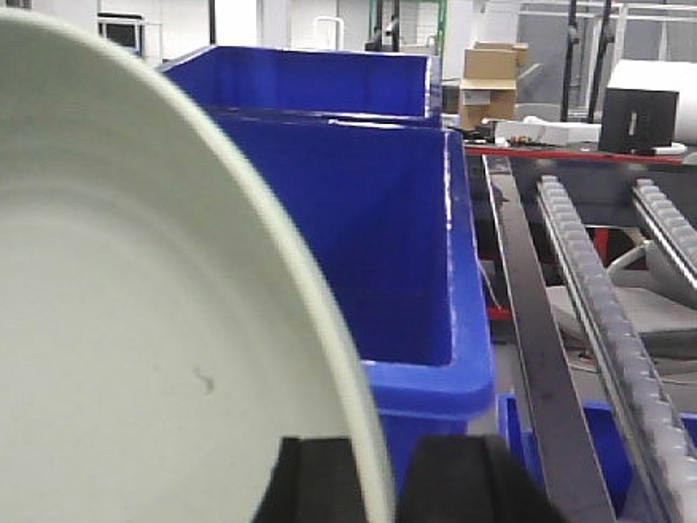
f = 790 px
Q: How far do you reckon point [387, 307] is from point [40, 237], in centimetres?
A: They're about 59.4 cm apart.
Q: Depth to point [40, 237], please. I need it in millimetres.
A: Depth: 187 mm.
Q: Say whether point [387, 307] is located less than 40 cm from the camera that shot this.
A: No
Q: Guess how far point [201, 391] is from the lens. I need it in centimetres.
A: 16.9 cm or so.
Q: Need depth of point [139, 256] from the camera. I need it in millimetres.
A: 177 mm or so.
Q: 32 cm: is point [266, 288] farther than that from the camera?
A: No
